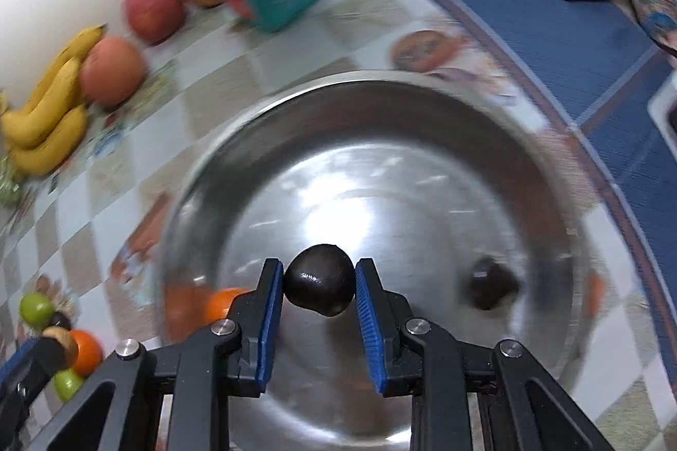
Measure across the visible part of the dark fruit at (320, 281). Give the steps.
Real span: about 2.7 cm
Edge pixels: (310, 310), (333, 245)
Span in the image = sqrt((333 - 310)^2 + (310 - 245)^2) = 69 px
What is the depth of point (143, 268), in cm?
20.8
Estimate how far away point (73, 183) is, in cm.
26.6
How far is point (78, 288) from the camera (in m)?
0.22
